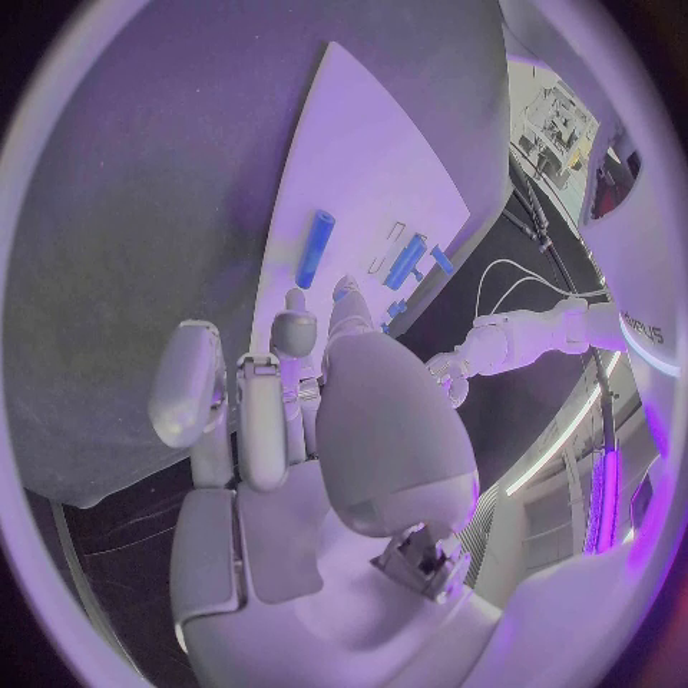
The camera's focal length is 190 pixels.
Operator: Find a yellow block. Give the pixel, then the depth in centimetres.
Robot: not visible
